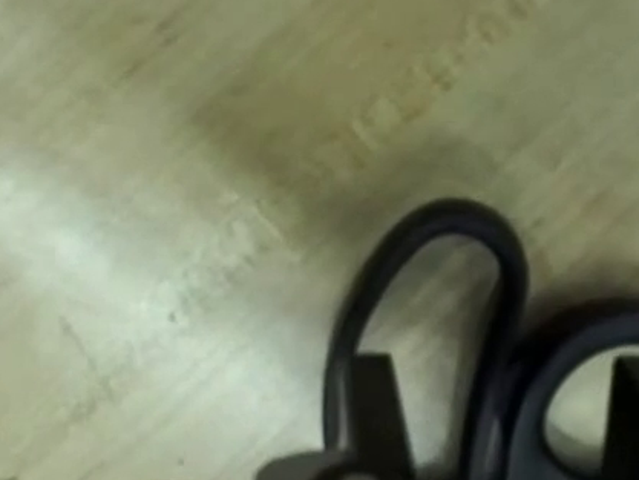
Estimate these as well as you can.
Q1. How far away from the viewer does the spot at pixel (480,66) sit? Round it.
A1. 19 cm.

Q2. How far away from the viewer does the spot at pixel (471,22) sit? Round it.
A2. 19 cm.

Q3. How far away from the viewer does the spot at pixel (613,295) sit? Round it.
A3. 20 cm.

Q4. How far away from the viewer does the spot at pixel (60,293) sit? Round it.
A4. 20 cm.

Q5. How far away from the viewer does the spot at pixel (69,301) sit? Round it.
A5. 20 cm.

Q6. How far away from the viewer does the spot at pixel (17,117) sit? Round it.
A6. 20 cm.

